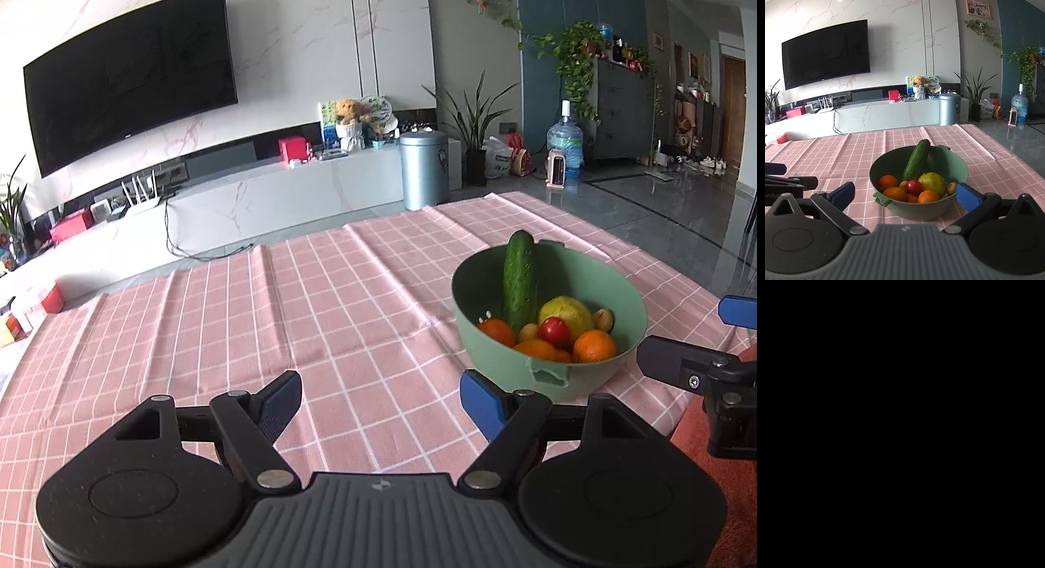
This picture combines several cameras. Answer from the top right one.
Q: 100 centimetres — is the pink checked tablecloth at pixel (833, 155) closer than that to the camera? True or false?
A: true
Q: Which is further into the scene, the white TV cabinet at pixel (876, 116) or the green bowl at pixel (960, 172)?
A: white TV cabinet
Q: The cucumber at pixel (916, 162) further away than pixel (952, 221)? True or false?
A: true
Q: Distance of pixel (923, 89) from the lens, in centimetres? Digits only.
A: 191.4
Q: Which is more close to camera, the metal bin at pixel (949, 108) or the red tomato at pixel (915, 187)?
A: red tomato
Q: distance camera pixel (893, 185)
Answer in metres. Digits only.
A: 0.312
